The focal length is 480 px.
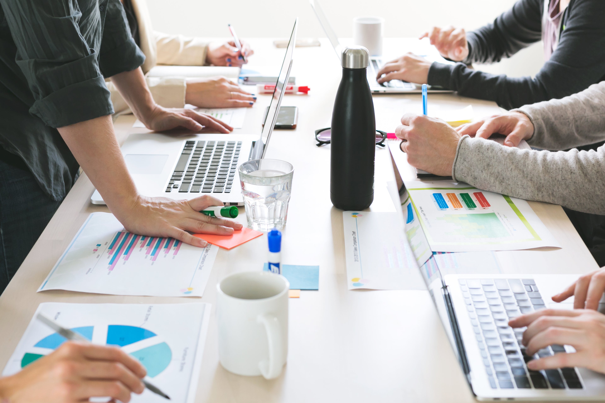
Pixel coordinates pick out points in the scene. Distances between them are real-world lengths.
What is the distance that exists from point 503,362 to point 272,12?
309 cm

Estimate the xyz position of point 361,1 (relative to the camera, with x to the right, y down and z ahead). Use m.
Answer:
(0.40, -1.35, 3.23)

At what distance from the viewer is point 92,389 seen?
48cm

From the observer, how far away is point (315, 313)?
669mm

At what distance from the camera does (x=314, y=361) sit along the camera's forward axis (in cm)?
59

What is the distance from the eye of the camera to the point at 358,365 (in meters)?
0.58

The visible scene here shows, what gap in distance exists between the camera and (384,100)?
151 centimetres

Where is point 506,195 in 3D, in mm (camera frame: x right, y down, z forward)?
(409, -12, 964)

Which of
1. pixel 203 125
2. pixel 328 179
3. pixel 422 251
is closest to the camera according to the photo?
pixel 422 251

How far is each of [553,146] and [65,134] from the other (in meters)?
1.09

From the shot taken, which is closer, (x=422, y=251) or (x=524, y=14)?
(x=422, y=251)

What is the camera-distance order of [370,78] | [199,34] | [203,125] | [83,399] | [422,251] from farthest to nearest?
1. [199,34]
2. [370,78]
3. [203,125]
4. [422,251]
5. [83,399]

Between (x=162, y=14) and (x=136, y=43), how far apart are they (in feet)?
5.65

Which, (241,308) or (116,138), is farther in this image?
(116,138)

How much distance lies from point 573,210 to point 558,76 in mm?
521

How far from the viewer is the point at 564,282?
0.71 metres

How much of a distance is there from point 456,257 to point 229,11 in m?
2.94

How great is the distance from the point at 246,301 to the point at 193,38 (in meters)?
1.70

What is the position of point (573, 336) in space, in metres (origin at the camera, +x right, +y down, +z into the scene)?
(0.32, 0.16, 0.56)

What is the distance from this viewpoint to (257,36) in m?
3.31

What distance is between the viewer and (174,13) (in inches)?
128

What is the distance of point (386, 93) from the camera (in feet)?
5.14

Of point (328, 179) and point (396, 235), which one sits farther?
point (328, 179)
